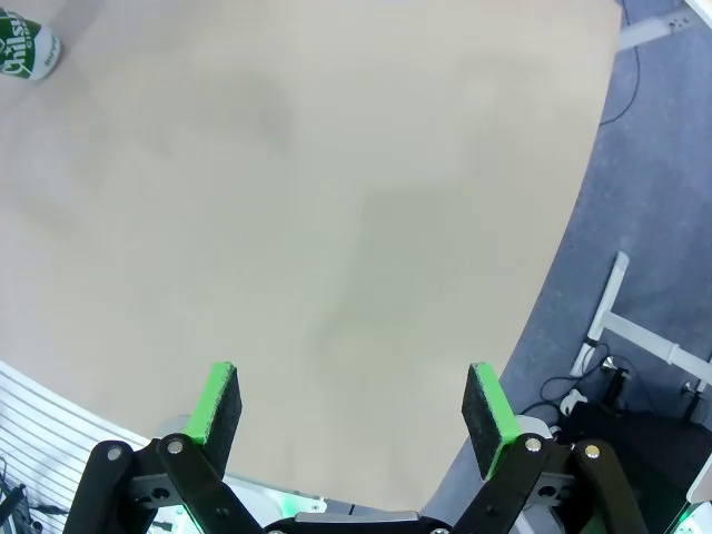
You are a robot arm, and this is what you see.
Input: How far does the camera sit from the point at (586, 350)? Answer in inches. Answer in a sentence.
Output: From where the picture was taken, the point at (586, 350) is about 52.5 in away.
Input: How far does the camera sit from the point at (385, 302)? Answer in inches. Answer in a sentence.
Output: Seen from the camera, the point at (385, 302) lies at a depth of 13.2 in.
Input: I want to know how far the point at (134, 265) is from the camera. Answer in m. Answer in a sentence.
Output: In this image, the depth of the point at (134, 265) is roughly 0.307 m.
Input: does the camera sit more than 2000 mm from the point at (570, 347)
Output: No
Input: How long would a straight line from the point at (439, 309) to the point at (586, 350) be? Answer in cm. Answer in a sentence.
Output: distance from the point at (439, 309) to the point at (586, 350) is roughly 129.3 cm
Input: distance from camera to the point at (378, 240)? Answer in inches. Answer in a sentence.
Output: Seen from the camera, the point at (378, 240) lies at a depth of 12.8 in.
